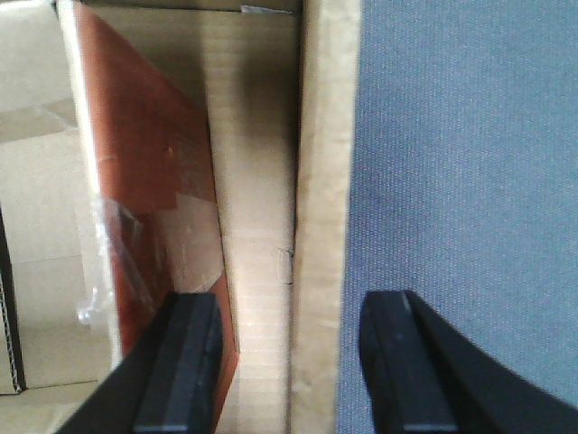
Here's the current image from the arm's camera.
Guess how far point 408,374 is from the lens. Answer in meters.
0.079 m
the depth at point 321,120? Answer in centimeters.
7.5 cm
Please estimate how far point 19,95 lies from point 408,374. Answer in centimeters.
15.1 cm
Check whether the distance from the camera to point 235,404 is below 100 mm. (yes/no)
no
